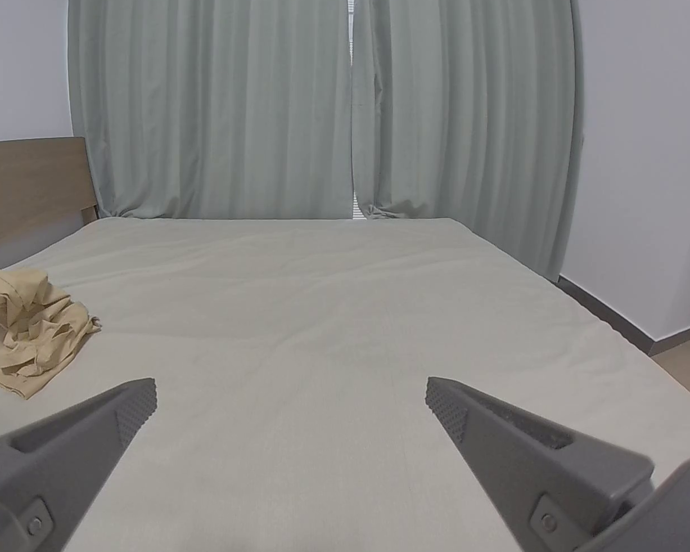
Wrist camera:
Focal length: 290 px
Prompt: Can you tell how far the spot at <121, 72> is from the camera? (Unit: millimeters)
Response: I'd estimate 961mm.

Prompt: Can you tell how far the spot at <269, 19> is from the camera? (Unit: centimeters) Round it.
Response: 100cm.

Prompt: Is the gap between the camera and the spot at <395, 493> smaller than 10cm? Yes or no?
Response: no

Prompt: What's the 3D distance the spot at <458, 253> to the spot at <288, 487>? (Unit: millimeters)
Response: Around 957mm, point to point.

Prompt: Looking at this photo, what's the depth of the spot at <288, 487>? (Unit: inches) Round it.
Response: 12in from the camera.

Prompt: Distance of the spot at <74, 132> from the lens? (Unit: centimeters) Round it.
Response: Approximately 101cm.

